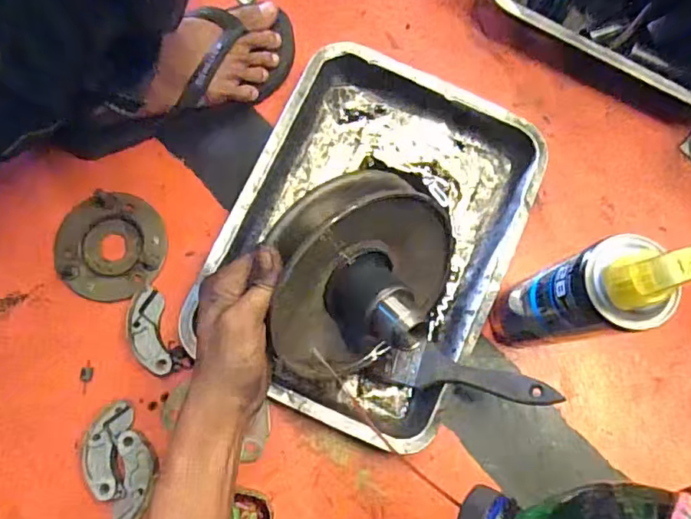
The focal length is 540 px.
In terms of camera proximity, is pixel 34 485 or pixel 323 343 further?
pixel 34 485

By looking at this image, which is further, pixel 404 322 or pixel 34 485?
pixel 34 485

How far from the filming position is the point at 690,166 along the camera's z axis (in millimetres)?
569

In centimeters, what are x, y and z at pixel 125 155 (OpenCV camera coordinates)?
(-22.8, -10.7, 55.2)

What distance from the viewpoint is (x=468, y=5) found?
0.601m

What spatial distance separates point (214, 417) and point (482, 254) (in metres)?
0.310

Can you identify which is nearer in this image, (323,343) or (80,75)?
(323,343)

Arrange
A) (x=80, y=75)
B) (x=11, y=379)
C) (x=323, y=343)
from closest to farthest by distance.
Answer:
(x=323, y=343)
(x=80, y=75)
(x=11, y=379)

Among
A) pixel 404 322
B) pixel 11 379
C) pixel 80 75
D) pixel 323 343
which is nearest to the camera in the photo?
pixel 404 322

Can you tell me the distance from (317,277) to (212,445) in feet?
0.436

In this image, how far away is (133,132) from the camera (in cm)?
53.6

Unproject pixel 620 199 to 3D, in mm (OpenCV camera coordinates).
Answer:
(287, -63, 570)

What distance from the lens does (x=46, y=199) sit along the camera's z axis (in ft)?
1.749

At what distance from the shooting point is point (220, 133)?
563 millimetres

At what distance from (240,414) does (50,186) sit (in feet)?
1.116

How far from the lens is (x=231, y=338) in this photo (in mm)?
339

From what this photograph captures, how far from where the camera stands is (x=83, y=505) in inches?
19.66

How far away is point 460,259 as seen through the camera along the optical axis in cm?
54.0

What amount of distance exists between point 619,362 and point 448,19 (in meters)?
0.406

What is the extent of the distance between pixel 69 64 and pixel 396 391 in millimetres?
413

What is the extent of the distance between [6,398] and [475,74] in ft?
1.914

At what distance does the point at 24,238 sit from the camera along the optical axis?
1.733ft

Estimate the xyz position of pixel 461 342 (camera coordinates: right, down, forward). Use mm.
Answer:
(106, 76, 496)
